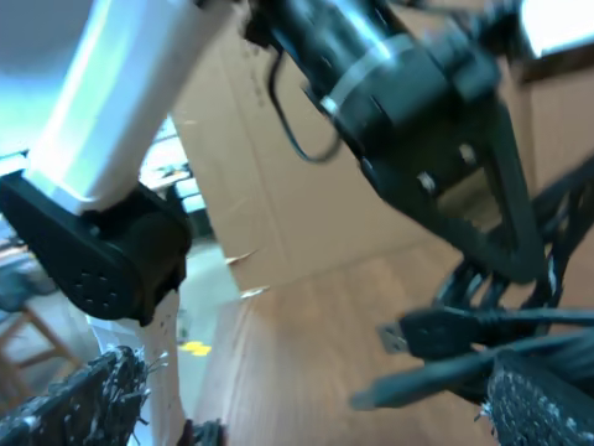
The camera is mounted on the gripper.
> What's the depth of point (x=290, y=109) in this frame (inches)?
34.1
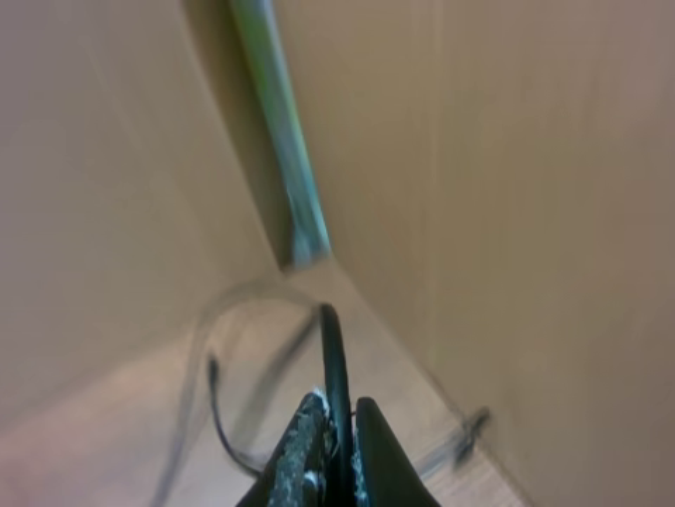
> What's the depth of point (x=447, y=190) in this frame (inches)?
10.2
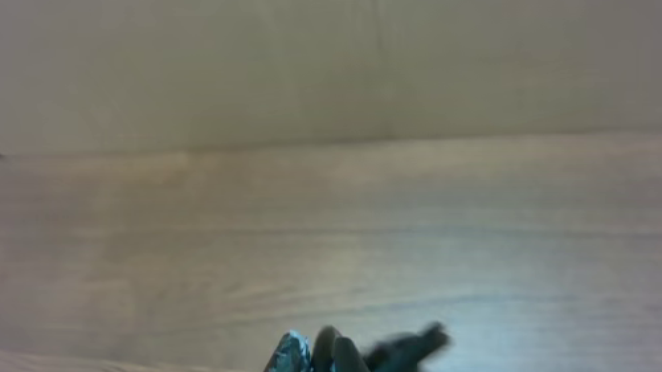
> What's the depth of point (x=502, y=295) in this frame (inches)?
21.6
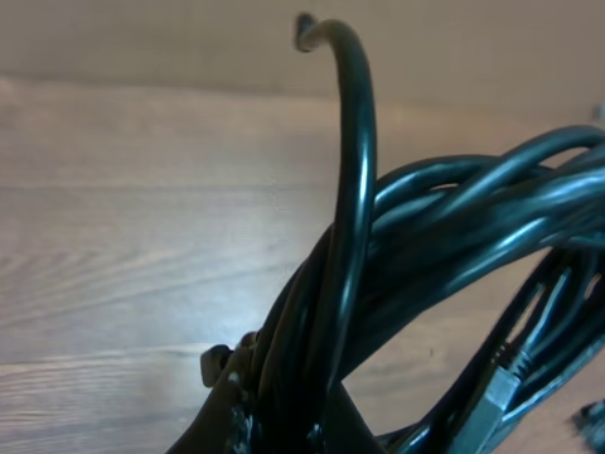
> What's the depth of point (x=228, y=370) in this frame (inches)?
3.2
